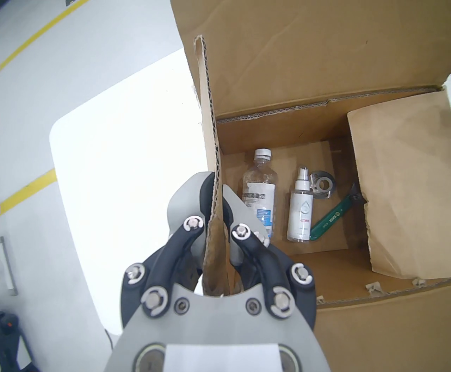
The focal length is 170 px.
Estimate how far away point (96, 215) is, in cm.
40.9
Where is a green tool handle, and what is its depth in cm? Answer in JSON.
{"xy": [323, 225], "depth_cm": 30.0}
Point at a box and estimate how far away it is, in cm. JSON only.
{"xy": [289, 69], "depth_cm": 17.0}
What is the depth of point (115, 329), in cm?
37.8
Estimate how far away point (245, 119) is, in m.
0.207
